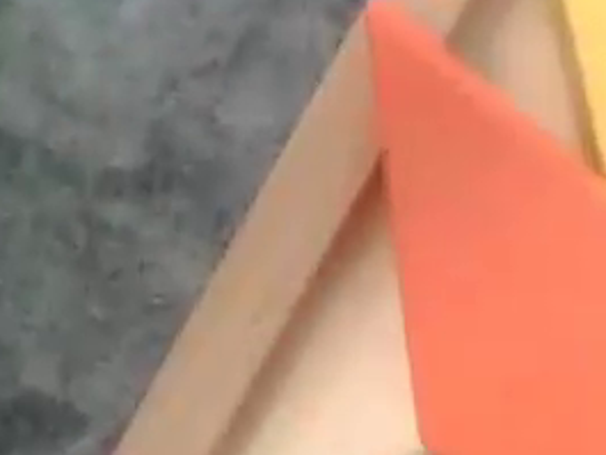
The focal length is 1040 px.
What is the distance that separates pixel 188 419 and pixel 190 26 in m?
0.05

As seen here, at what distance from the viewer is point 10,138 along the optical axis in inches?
5.16

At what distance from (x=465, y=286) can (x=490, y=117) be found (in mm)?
19

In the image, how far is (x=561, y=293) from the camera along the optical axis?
0.358ft

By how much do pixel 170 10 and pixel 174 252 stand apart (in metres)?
0.03

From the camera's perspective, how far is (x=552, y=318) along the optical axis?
0.11 metres

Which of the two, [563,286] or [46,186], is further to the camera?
[46,186]

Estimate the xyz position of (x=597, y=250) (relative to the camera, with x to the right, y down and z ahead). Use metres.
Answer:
(0.031, 0.002, 0.107)

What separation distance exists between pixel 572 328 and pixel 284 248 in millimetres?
35

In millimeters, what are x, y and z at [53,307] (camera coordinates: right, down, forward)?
(-29, 10, 129)

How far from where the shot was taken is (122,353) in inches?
5.05

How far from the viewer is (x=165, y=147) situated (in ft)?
0.42

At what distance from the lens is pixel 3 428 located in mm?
129

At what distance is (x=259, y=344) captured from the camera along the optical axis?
121 mm

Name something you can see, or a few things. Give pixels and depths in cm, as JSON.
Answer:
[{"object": "orange parallelogram", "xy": [511, 344], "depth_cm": 11.3}]

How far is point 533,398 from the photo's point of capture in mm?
112

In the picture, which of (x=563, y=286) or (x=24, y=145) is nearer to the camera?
(x=563, y=286)
